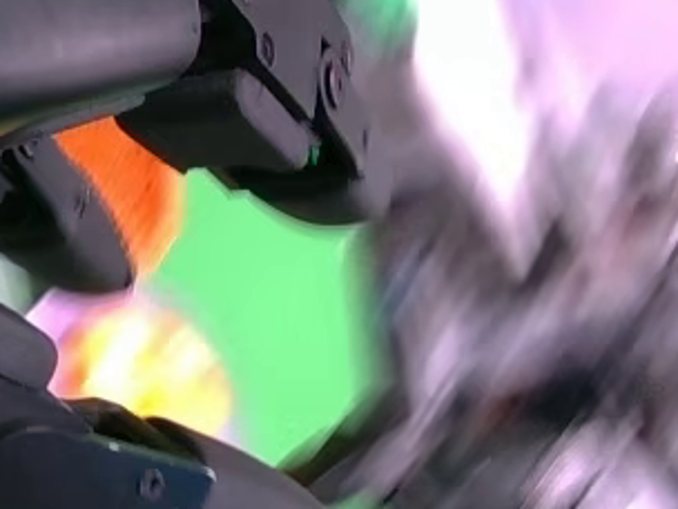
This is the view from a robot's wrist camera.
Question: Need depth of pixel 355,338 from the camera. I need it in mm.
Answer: Estimated at 834 millimeters.

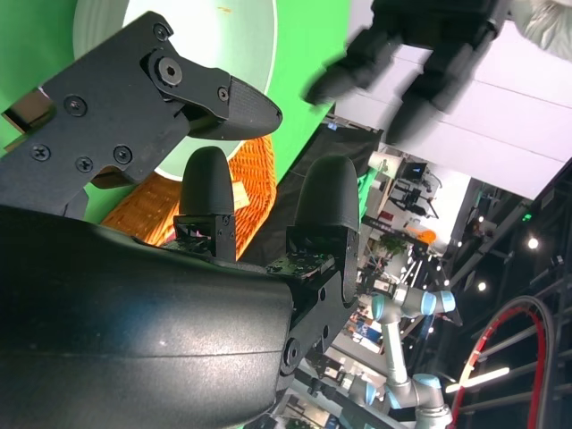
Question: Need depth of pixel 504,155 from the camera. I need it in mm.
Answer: Estimated at 2189 millimeters.

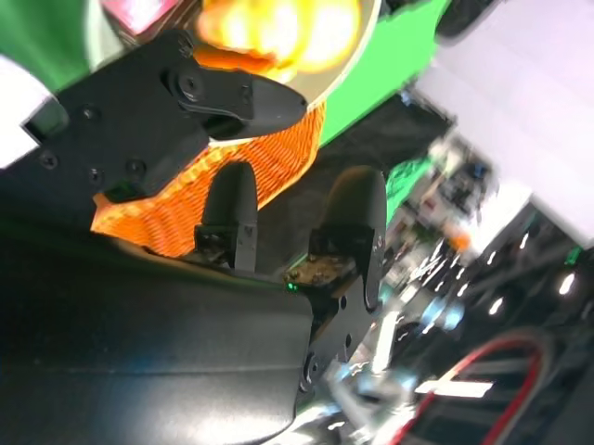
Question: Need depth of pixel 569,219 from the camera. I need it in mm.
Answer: Estimated at 2195 millimeters.

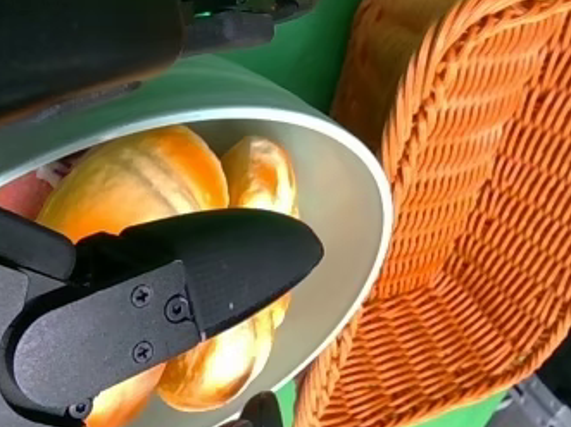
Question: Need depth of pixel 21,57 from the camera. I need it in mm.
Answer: Estimated at 78 millimeters.

